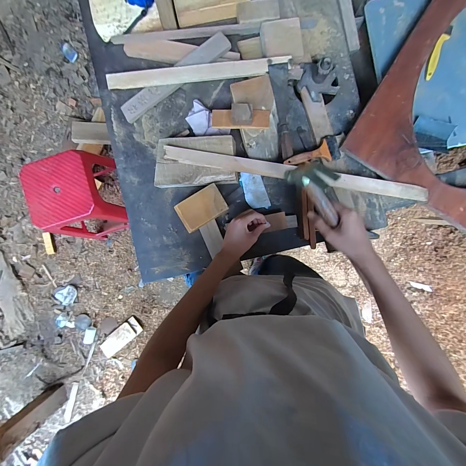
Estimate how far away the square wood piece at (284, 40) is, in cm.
56.0
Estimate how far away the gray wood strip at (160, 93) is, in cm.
56.7
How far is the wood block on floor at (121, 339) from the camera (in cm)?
133.7
